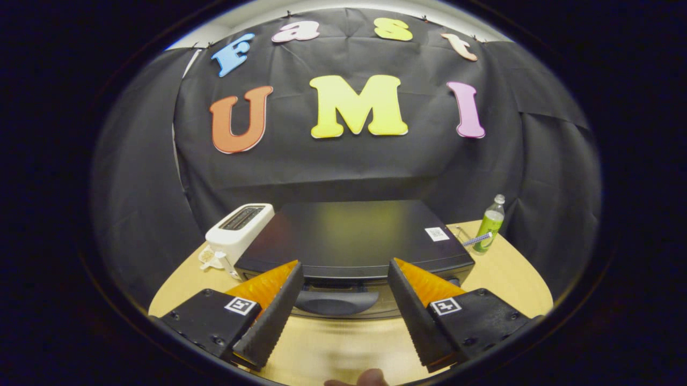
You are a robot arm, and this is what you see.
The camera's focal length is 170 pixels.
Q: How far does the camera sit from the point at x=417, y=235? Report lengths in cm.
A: 24.1 cm
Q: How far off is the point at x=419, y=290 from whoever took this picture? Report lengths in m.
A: 0.088 m
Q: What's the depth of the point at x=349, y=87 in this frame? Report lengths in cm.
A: 51.2 cm
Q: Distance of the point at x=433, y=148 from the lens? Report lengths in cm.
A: 57.3 cm
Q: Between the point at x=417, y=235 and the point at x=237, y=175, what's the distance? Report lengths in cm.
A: 64.6 cm
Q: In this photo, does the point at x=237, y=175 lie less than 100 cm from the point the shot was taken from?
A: Yep
